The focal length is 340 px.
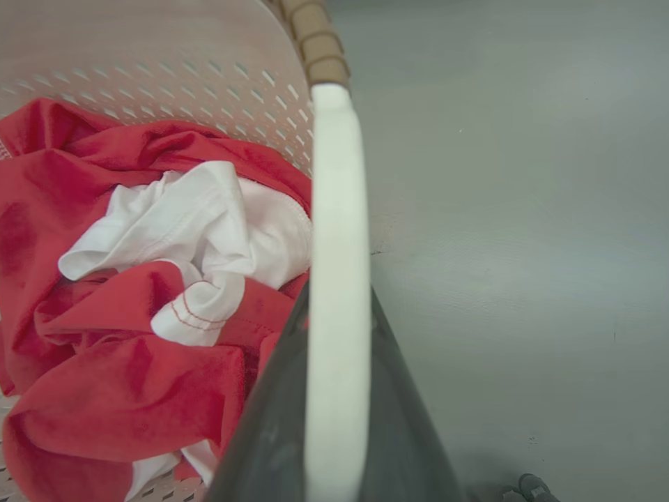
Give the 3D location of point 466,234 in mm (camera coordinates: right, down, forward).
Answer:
(134, -17, 342)

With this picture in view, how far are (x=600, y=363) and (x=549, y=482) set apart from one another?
116mm

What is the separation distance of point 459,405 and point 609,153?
0.914 feet

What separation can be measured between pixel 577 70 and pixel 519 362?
29.3 centimetres

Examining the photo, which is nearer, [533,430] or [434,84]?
[533,430]

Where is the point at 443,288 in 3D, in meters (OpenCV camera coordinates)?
(0.111, 0.037, 0.340)

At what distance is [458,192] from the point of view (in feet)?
1.154

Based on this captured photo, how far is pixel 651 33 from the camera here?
318mm

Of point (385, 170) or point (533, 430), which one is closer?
point (533, 430)

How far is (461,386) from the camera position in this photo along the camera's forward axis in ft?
1.042

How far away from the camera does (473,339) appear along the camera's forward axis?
322mm

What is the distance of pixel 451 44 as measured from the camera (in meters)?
0.380

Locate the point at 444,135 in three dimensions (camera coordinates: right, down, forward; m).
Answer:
(0.117, -0.121, 0.366)

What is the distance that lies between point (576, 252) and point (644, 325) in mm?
85

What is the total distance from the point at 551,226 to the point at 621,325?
107 millimetres

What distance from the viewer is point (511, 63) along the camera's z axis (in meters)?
0.357

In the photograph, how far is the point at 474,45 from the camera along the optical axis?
0.372 m

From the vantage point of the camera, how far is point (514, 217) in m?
0.331

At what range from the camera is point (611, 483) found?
0.264m

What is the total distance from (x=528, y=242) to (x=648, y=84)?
0.187 meters

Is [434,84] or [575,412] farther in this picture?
[434,84]
